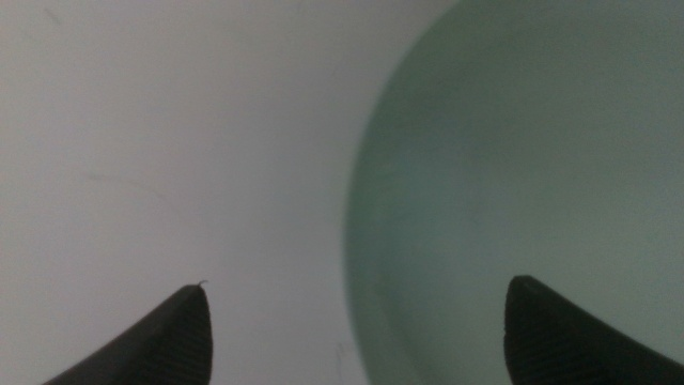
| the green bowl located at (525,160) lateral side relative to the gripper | Right |
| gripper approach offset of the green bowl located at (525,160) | 5.6cm |
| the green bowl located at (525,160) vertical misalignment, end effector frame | Up 2.0cm |
